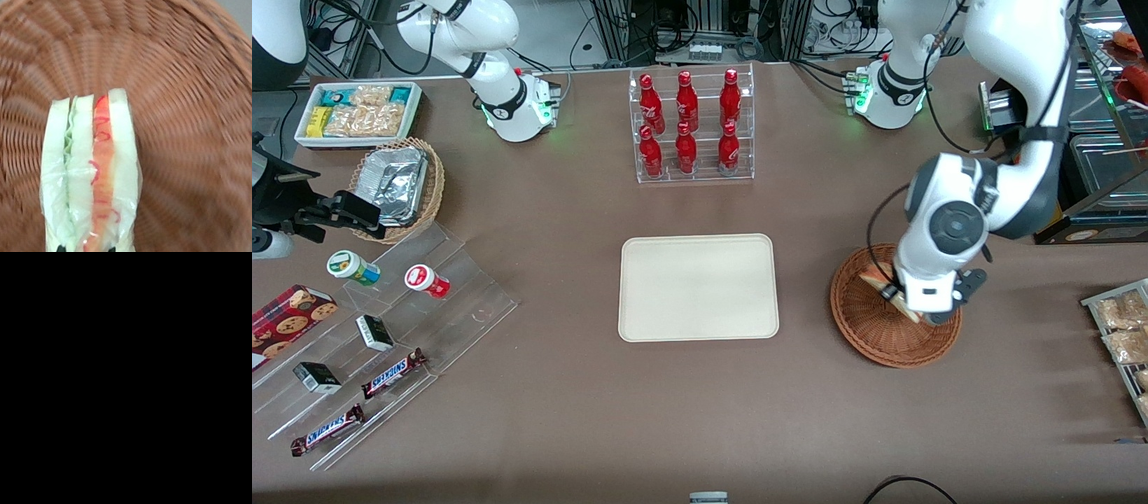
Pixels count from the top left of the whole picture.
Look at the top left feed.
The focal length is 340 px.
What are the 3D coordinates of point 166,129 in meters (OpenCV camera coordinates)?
(0.036, 0.003, 0.308)

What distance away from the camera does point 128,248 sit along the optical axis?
0.14 meters

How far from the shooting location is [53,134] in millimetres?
176

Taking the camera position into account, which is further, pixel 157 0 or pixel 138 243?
pixel 138 243

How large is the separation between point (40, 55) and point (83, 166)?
19.6 centimetres

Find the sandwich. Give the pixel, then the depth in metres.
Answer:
(91, 176), 0.152 metres

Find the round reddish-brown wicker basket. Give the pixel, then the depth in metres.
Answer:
(197, 116), 0.301 metres

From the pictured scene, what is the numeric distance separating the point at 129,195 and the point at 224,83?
16.9cm

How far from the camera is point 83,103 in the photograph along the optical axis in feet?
0.61

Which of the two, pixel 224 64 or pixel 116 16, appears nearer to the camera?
pixel 224 64

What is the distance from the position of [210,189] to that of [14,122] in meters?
0.20

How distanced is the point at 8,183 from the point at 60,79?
0.388ft

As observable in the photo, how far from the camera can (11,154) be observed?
0.33 meters

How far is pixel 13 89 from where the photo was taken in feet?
1.08

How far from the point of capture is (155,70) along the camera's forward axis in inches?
12.02

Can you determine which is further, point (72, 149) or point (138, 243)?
point (138, 243)

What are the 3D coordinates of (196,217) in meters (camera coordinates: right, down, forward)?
(0.064, 0.083, 0.301)

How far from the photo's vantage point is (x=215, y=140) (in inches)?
11.78

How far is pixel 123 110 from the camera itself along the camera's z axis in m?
0.18
